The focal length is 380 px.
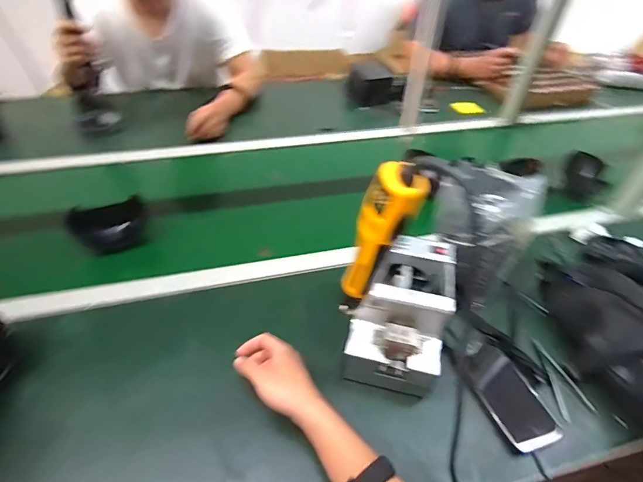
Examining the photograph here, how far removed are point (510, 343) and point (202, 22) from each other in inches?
48.40

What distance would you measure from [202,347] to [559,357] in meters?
0.550

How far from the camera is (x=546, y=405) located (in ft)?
1.791

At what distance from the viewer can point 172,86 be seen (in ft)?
4.077

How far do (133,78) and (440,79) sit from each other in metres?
1.018

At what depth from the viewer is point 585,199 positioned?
91.4 centimetres

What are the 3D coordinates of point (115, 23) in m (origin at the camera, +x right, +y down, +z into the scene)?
(-0.619, -0.656, 1.147)

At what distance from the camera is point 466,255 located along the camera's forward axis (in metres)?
0.636

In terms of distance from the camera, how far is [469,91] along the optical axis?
1.319 meters

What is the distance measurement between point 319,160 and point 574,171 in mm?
631

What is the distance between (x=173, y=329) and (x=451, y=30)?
5.112 feet

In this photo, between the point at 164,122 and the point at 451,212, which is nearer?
the point at 451,212

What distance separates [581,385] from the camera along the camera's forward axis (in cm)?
56.5

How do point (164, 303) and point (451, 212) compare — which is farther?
point (451, 212)

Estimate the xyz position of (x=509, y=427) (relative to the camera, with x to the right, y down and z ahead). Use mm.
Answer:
(266, 264, 539)

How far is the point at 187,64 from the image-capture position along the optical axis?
1.173 meters

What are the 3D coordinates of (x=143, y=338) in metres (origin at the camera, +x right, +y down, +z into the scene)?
(-0.267, 0.146, 0.573)

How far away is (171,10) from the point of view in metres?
1.086

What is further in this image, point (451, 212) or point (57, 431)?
point (451, 212)

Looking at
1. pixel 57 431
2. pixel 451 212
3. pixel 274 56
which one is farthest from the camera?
pixel 274 56

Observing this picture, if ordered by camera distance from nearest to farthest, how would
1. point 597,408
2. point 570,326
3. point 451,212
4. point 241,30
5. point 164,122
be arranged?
point 597,408 → point 570,326 → point 451,212 → point 164,122 → point 241,30

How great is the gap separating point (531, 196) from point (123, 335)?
2.160ft

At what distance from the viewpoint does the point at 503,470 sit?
0.493 meters
